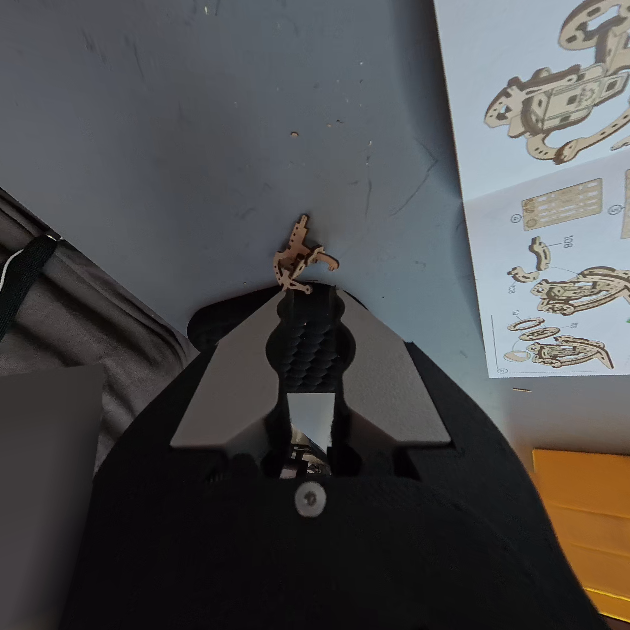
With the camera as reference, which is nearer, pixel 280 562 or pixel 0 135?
pixel 280 562

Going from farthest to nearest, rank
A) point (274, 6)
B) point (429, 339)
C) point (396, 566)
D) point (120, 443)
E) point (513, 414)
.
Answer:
point (513, 414), point (429, 339), point (274, 6), point (120, 443), point (396, 566)

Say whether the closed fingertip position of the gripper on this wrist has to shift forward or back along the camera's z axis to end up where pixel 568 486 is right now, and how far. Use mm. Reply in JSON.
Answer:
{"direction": "forward", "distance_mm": 84}

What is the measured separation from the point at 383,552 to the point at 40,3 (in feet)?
0.702

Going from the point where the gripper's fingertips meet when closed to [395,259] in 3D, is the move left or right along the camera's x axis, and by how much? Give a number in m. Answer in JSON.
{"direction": "right", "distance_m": 0.048}

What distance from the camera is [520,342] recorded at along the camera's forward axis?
0.555 feet

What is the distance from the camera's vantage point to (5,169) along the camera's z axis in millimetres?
175

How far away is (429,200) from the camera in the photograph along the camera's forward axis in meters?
0.124

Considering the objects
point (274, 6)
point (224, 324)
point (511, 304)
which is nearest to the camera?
point (274, 6)

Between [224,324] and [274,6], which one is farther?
[224,324]

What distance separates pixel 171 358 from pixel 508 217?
0.315 metres

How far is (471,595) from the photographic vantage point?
40 mm

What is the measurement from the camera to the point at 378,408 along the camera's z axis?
0.072 metres

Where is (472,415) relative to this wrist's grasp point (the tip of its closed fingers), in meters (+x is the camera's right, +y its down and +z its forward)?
(0.043, 0.040, -0.083)

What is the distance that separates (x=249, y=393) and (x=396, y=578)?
0.050 m

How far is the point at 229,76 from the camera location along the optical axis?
0.109 meters

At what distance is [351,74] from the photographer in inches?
3.89

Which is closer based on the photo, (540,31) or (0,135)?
(540,31)

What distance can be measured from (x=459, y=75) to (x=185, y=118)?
116 millimetres

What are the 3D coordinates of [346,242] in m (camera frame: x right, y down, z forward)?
(0.018, -0.042, 0.152)

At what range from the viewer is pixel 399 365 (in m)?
0.086

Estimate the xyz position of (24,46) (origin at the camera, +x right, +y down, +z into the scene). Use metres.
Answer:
(-0.131, -0.121, 0.119)

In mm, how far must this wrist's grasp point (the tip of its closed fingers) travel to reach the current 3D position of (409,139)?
84

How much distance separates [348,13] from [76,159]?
0.546 ft

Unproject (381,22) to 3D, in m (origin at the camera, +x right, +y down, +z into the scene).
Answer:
(0.022, -0.097, 0.087)

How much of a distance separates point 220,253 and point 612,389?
0.288 metres

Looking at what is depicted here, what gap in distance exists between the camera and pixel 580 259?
11.5 cm
